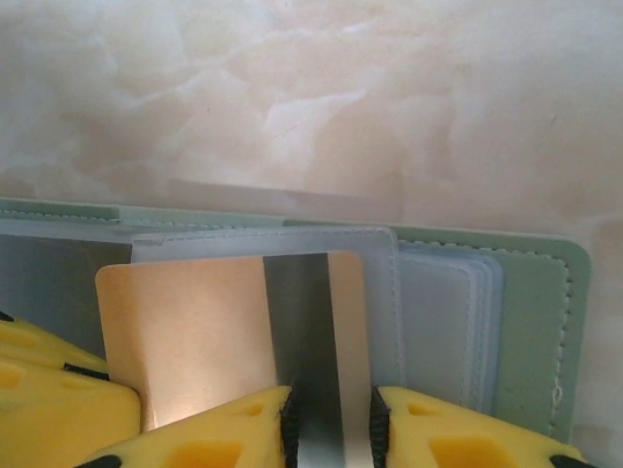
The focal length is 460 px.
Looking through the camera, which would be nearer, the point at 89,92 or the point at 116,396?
the point at 116,396

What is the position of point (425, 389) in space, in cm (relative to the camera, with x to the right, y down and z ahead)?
(2.2, 3.0, 8.7)

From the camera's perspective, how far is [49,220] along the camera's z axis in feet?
0.382

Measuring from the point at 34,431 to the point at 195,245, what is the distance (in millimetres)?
40

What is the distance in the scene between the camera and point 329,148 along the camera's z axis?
0.303ft

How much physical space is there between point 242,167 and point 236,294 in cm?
2.8

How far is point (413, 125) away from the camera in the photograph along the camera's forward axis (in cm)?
8.5

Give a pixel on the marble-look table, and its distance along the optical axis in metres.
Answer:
[427, 92], 0.084 metres

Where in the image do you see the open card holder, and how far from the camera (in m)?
(537, 323), 0.080 m

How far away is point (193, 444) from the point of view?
7.1 cm

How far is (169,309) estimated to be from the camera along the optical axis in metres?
0.094

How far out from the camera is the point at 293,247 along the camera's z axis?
88 millimetres

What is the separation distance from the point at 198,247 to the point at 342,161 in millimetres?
33

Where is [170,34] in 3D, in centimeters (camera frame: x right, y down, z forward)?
(-3.1, -4.4, 10.1)

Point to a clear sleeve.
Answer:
[383, 312]

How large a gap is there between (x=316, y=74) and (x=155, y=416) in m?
0.078

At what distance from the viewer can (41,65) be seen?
11.5 centimetres

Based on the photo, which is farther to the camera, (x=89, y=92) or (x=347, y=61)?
(x=89, y=92)

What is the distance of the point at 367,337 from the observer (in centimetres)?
8.8
